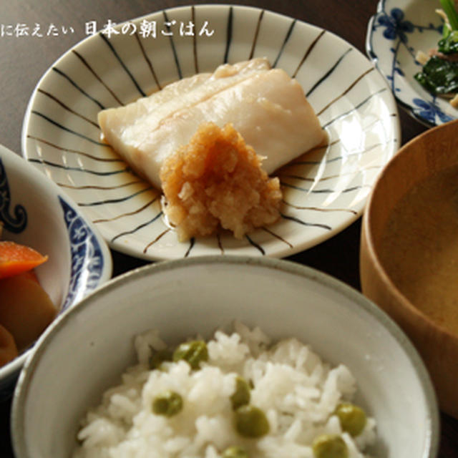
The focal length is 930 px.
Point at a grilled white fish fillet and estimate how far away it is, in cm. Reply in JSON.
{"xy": [216, 104], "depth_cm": 38.0}
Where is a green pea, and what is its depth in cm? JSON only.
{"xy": [192, 353], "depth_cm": 26.2}
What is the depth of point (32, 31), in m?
0.434
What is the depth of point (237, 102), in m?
0.379
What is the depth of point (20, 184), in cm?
30.4
